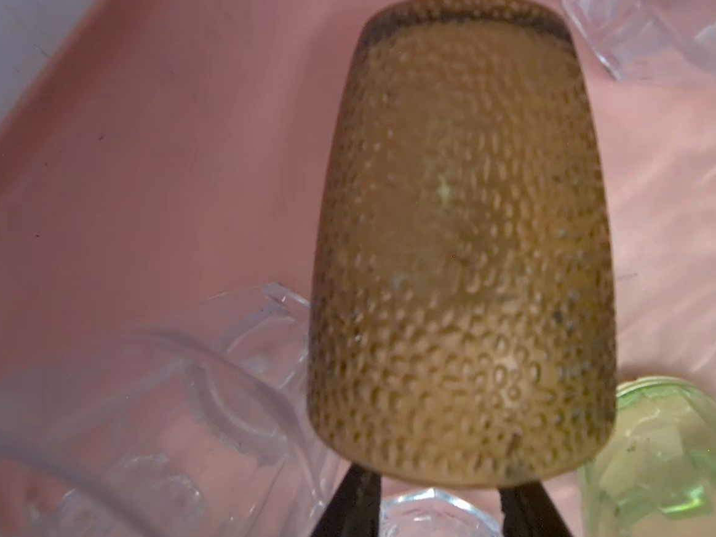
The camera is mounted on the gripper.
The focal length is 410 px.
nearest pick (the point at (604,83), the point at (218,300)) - The point at (604,83).
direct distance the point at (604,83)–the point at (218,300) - 145 mm.
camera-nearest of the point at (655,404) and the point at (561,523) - The point at (561,523).
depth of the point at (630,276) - 119 mm.
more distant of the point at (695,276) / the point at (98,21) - The point at (98,21).
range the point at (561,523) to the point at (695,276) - 92 mm.
